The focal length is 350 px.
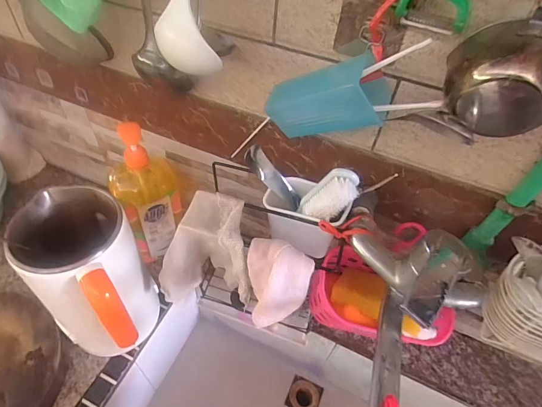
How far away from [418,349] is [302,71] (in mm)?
491

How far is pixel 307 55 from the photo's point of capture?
1.329 ft

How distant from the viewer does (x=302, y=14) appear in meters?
0.376

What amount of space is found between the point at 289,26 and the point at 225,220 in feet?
0.768

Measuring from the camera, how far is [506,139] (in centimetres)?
38.1

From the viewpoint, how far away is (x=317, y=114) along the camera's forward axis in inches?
15.45

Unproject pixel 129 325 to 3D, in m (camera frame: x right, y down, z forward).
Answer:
(-0.179, 0.154, 0.434)

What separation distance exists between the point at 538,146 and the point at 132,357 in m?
0.630

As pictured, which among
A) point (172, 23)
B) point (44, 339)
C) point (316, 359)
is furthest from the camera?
point (316, 359)

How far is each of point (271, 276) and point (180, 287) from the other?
6.61 inches

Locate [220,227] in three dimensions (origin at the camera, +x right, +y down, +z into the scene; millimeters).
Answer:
(-62, 30, 424)

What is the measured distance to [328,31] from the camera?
37.6 cm

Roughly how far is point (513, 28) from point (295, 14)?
199mm

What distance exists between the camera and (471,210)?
0.455m

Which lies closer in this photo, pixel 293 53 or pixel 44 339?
pixel 293 53

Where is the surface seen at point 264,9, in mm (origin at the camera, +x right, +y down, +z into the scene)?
(-8, -214, 388)

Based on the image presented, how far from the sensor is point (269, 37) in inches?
15.97

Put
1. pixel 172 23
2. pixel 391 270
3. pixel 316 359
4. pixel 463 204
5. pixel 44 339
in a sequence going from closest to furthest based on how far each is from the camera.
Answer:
pixel 172 23 < pixel 391 270 < pixel 463 204 < pixel 44 339 < pixel 316 359

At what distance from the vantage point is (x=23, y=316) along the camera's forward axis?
56.2 cm

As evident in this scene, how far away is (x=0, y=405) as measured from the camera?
47.9 centimetres

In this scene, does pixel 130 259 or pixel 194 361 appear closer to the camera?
pixel 130 259

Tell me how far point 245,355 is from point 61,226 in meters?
0.482

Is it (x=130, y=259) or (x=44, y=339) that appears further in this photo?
(x=44, y=339)
